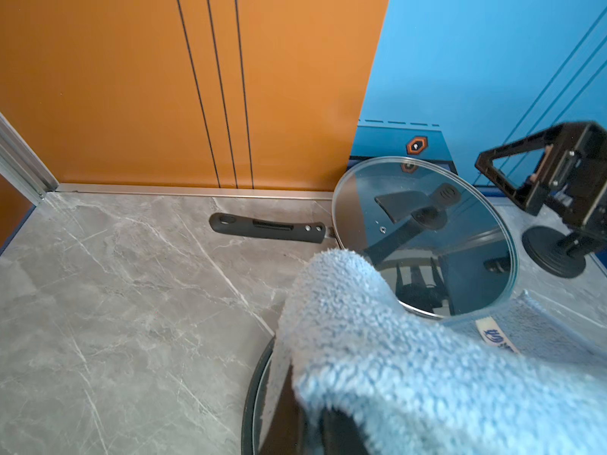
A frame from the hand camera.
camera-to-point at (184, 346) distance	15 inches
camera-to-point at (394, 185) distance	21 inches
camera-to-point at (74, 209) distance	19 inches
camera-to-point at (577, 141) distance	7 inches
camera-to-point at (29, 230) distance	18 inches
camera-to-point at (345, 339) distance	3 inches
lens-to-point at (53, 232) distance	18 inches
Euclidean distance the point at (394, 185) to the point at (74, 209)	24 inches
